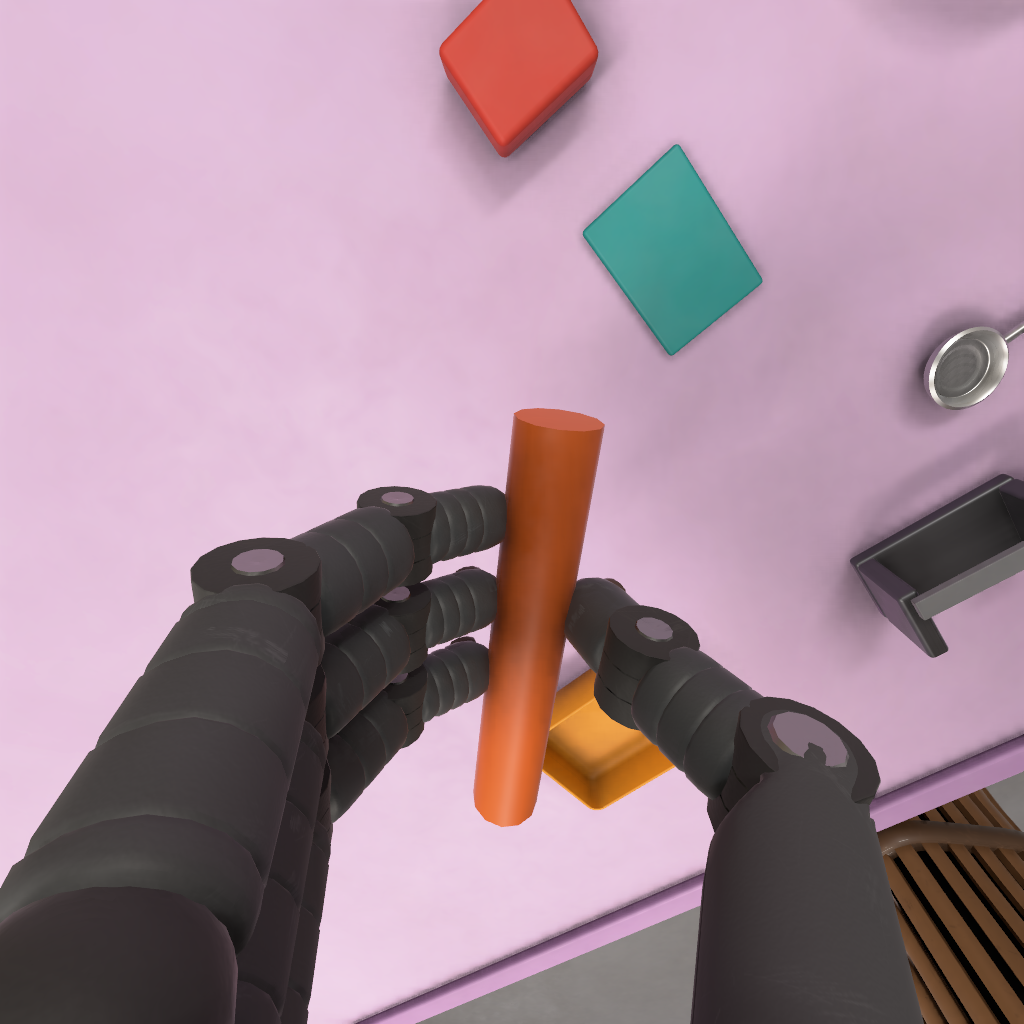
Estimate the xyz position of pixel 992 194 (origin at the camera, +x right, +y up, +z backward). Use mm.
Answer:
(265, 175, -281)

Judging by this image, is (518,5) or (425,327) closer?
(518,5)

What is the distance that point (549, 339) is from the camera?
31.4 centimetres

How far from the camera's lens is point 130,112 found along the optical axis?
0.891 ft

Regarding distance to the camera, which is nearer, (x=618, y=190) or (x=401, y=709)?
(x=401, y=709)

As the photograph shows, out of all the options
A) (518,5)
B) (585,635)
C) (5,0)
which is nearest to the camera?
(585,635)

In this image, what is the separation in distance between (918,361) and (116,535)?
55.6 cm

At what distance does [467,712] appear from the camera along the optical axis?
435 mm

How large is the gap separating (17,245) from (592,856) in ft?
2.152

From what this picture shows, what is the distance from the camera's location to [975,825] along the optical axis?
714 mm

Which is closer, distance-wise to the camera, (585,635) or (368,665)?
(368,665)

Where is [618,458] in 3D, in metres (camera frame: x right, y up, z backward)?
(0.072, 0.036, -0.344)

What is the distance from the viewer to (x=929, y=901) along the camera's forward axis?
637mm

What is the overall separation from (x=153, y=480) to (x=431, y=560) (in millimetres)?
340

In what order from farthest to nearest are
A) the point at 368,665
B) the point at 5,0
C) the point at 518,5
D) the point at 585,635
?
the point at 5,0, the point at 518,5, the point at 585,635, the point at 368,665

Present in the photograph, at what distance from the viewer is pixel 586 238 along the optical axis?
0.288 meters

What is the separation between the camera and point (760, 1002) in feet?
0.172

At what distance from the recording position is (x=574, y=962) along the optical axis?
202.6cm

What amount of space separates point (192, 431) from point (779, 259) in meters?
0.383

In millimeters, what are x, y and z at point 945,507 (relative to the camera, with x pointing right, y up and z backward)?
(298, 3, -350)

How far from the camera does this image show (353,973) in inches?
23.55

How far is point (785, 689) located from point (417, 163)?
459 millimetres

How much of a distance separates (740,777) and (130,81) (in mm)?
402
